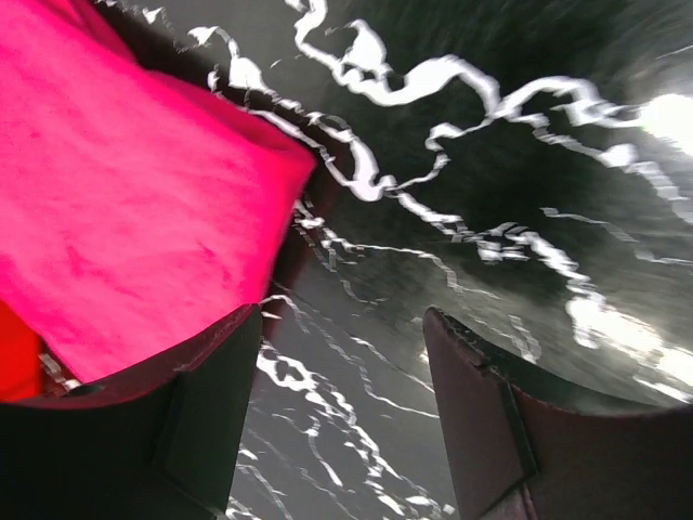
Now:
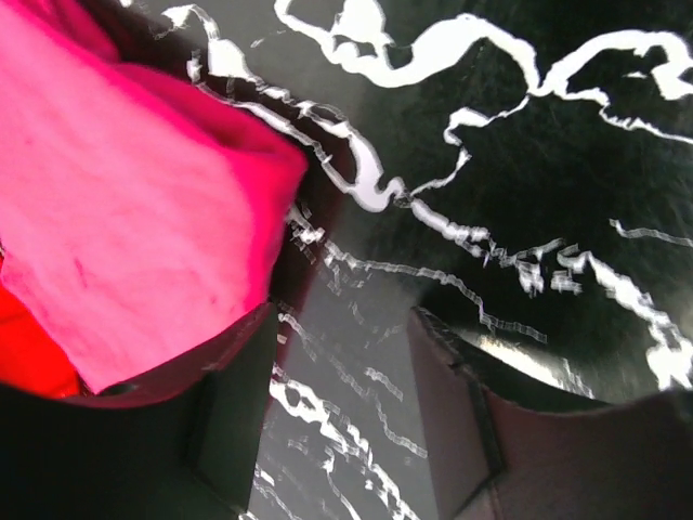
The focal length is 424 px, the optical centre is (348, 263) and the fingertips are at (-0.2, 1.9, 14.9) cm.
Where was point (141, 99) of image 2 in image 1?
[172, 99]
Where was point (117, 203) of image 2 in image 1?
[130, 192]
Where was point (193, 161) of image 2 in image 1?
[223, 154]
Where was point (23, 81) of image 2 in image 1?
[38, 79]
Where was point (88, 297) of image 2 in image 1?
[79, 284]
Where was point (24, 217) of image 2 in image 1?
[15, 207]
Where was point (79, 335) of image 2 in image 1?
[65, 322]
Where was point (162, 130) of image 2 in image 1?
[193, 127]
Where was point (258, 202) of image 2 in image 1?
[274, 192]
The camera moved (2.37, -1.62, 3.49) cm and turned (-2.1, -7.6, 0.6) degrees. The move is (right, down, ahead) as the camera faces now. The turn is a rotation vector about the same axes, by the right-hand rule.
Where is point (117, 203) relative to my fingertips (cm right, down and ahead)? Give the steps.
Same point in image 1: (130, 192)
Lens distortion: small
Without the rotation = (130, 192) rotated by (2.1, 7.6, -0.6) degrees = (195, 182)
Shift in x = 195 - 117 = 78 px
Pixels from centre = 195 - 348 = -153 px
Depth = (focal length · move right - pixels from centre · move ahead) / shift = (424 · 2.37 - (-153) · 3.49) / 78 = (1004.88 - (-533.97)) / 78 = 1538.85 / 78 = 19.7 cm
Right of the camera = (x - centre x) · depth / focal length = (117 - 348) · 19.7 / 424 = -10.7 cm
Down from the camera = (y - centre y) · depth / focal length = (203 - 263) · 19.7 / 424 = -2.8 cm
Offset = (right, down, depth) - fingertips = (-10.7, -2.8, 19.7) - (-0.2, 1.9, 14.9) = (-10.5, -4.7, 4.8) cm
Between the fingers? no
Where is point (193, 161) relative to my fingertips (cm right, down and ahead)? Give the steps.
Same point in image 1: (223, 154)
Lens distortion: small
Without the rotation = (223, 154) rotated by (2.1, 7.6, -0.6) degrees = (280, 142)
Shift in x = 280 - 193 = 87 px
Pixels from centre = 280 - 348 = -68 px
Depth = (focal length · move right - pixels from centre · move ahead) / shift = (424 · 2.37 - (-68) · 3.49) / 87 = (1004.88 - (-237.32)) / 87 = 1242.2 / 87 = 14.3 cm
Right of the camera = (x - centre x) · depth / focal length = (193 - 348) · 14.3 / 424 = -5.2 cm
Down from the camera = (y - centre y) · depth / focal length = (161 - 263) · 14.3 / 424 = -3.4 cm
Offset = (right, down, depth) - fingertips = (-5.2, -3.4, 14.3) - (-0.2, 1.9, 14.9) = (-5.0, -5.3, -0.6) cm
Between the fingers? no
